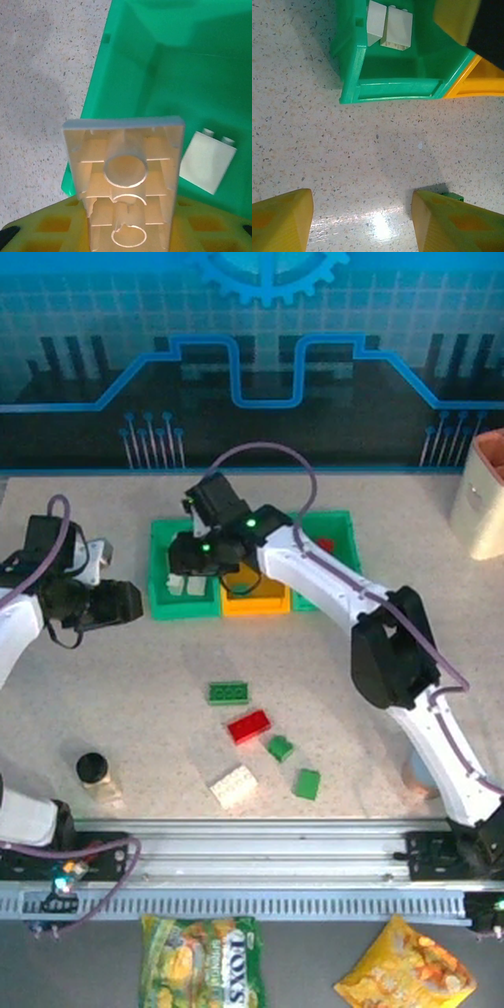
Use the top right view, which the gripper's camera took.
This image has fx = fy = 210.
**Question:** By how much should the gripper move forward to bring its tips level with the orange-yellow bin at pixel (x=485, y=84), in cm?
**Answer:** 17.4 centimetres

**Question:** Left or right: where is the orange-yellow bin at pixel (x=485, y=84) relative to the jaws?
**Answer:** right

